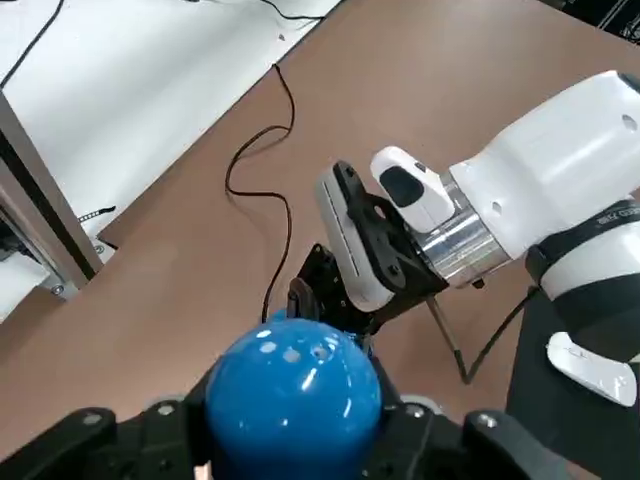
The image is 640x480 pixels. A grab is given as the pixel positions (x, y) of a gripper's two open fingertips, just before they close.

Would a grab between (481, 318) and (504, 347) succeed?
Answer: Yes

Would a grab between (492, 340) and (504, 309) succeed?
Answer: No

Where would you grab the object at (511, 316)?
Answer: [[487, 316], [507, 333]]

